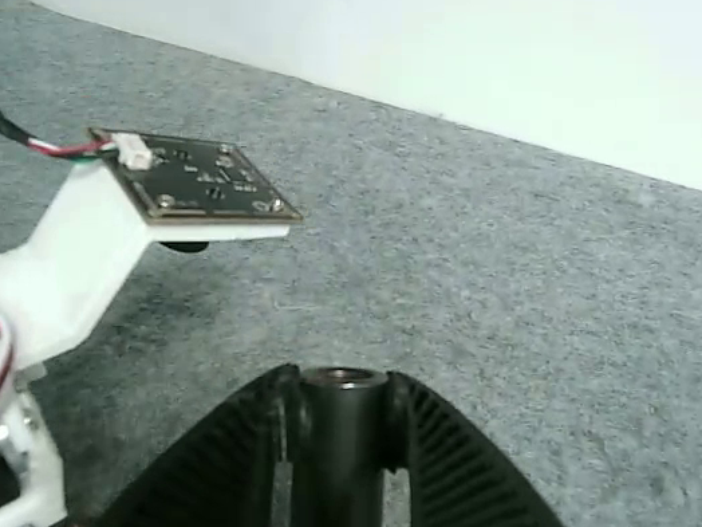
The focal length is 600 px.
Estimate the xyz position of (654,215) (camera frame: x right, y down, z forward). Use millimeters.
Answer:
(186, -30, 365)

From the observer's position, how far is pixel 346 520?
11.5 centimetres

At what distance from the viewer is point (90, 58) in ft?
1.68

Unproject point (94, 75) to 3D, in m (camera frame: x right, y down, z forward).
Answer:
(-0.200, -0.146, 0.483)

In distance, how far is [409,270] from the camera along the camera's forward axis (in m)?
0.31

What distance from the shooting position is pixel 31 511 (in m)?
0.13

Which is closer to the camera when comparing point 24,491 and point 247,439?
point 247,439

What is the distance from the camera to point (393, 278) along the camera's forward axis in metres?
0.30

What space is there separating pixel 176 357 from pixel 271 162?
0.17 meters

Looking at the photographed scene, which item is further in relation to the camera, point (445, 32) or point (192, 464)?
point (445, 32)

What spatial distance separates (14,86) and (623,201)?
438 millimetres

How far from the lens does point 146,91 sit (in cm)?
46.5

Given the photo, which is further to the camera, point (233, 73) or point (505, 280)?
point (233, 73)

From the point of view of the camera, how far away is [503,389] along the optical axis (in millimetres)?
251

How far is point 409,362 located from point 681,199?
9.35 inches

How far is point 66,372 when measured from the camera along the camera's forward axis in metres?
0.25

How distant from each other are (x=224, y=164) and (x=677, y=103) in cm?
33.6

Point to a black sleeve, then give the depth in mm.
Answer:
[336, 464], 116 mm
